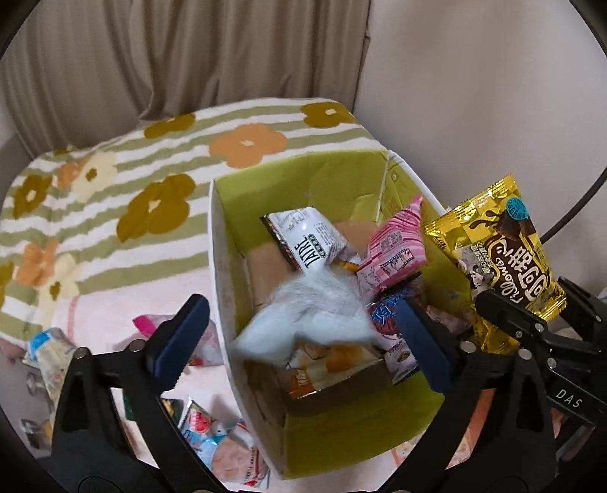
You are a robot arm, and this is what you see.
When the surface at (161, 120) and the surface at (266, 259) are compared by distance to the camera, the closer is the surface at (266, 259).
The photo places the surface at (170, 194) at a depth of 64.1 centimetres.
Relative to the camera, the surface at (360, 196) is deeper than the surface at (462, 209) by 21.2 centimetres.
